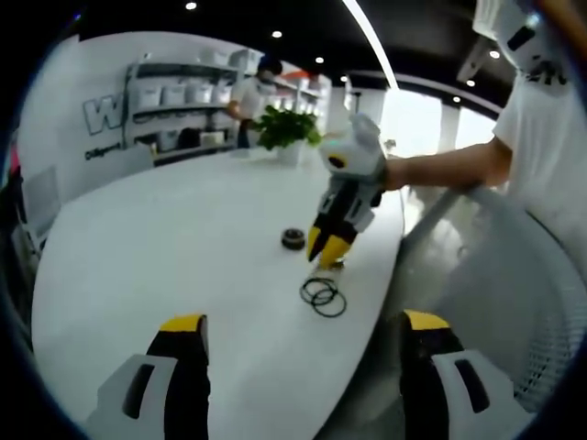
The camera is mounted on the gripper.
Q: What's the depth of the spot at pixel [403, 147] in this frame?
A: 4.241 metres
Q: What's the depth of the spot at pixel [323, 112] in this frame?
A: 4.277 metres
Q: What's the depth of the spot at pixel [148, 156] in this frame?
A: 0.892 metres
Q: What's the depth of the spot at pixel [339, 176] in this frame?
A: 0.261 metres
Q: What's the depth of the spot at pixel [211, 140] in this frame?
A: 2.249 metres
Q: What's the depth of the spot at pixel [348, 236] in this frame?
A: 0.240 metres
